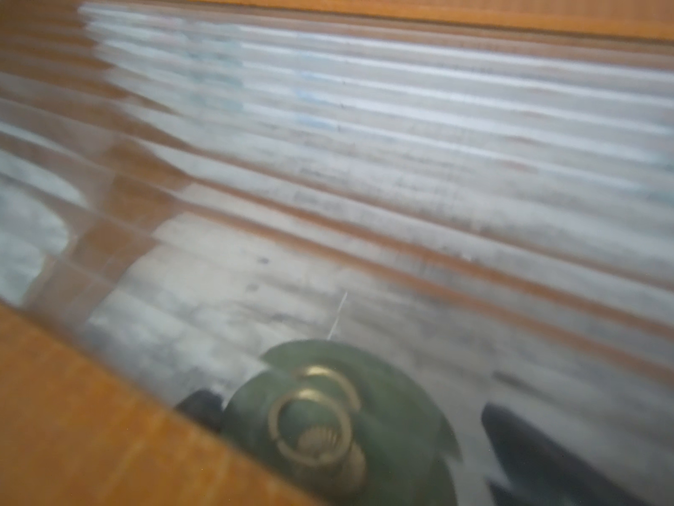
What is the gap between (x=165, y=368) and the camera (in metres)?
0.194

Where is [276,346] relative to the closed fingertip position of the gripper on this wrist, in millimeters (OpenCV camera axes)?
(-48, 8, 98)

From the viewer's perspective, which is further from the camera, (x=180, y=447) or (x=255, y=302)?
(x=255, y=302)

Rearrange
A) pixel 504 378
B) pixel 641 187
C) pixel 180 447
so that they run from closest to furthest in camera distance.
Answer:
pixel 180 447 < pixel 504 378 < pixel 641 187

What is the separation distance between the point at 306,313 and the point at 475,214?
0.503 feet

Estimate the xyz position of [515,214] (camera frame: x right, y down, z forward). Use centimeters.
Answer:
(14.3, -2.9, 22.3)

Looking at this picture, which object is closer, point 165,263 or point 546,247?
point 546,247

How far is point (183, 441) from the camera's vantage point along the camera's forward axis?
85 millimetres

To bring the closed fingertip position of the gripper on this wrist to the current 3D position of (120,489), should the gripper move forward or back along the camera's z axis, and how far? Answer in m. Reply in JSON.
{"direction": "back", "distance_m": 0.030}

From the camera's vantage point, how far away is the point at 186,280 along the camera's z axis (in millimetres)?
226

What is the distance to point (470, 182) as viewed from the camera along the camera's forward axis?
0.245 m

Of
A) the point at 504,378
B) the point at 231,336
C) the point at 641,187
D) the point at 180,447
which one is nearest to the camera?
the point at 180,447

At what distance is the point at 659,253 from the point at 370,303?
0.208m

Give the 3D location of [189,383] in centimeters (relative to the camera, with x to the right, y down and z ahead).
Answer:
(-9.6, 8.0, 18.8)

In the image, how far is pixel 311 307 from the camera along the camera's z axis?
0.203 meters

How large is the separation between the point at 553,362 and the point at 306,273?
0.167 meters

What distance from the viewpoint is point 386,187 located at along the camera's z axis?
0.252m

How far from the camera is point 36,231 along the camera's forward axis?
0.275 meters

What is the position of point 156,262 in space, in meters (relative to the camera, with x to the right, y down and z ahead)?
(-0.150, 0.007, 0.238)

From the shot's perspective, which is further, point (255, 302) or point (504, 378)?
point (255, 302)

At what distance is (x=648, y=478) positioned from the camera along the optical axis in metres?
0.136

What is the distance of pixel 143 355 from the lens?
0.201 m

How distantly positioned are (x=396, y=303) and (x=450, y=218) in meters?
0.084

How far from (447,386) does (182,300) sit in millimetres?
194

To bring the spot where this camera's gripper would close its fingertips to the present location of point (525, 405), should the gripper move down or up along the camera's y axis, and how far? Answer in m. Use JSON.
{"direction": "down", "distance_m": 0.030}

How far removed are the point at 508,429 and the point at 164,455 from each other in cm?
9.7

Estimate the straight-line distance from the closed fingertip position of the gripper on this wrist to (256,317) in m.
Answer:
0.127
